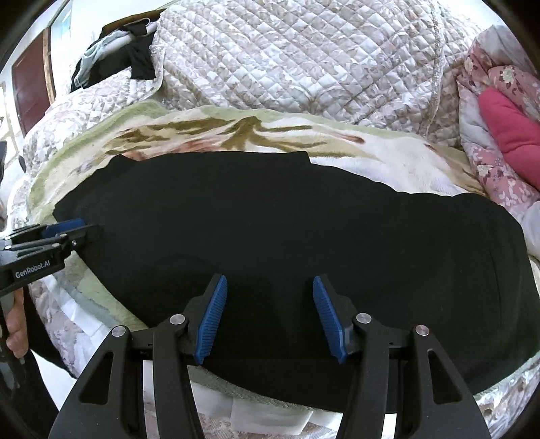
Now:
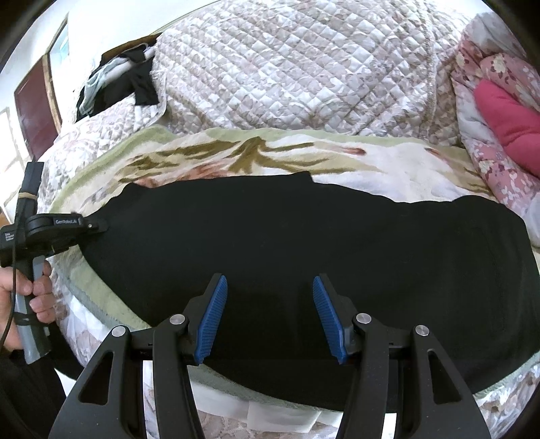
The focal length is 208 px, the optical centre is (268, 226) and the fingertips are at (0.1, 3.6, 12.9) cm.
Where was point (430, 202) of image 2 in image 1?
[431, 195]
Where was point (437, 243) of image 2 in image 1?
[437, 236]
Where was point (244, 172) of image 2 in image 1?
[237, 149]
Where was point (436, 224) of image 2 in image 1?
[436, 217]
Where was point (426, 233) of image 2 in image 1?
[426, 224]
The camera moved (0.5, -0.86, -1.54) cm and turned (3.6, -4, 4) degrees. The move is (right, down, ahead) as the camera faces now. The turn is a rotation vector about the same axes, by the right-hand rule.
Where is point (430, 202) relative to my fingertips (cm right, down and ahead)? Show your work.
Same point in image 1: (431, 195)
Lens distortion: noticeable, but triangulation still works here
With the camera's turn undone = (431, 195) rotated by (-3.6, 4, -4) degrees = (452, 194)
Disparity in x = 452 − 430 = 22 px
Pixels from centre = 452 − 268 = 184 px
Depth = (focal length × move right − pixels from centre × move ahead) ÷ disparity = (208 × 0.5 − 184 × (-1.54)) ÷ 22 = (104 − (-283.36)) ÷ 22 = 387.36 ÷ 22 = 17.6 cm
Right of the camera ≈ 17.7 cm
Down from the camera ≈ -2.6 cm
Offset = (right, down, depth) − fingertips = (17.7, -2.6, 17.6) − (0.1, 3.6, 12.9) = (17.6, -6.2, 4.7) cm
Between the fingers? no
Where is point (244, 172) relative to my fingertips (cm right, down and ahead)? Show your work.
Same point in image 1: (237, 149)
Lens distortion: small
With the camera's turn undone = (237, 149) rotated by (-3.6, 4, -4) degrees = (248, 166)
Disparity in y = 166 − 172 = -6 px, too small to triangulate
Depth by eye ≈ 33.8 cm
Right of the camera ≈ -4.0 cm
Down from the camera ≈ -9.1 cm
Offset = (right, down, depth) − fingertips = (-4.0, -9.1, 33.8) − (0.1, 3.6, 12.9) = (-4.1, -12.7, 20.9) cm
Between the fingers? no
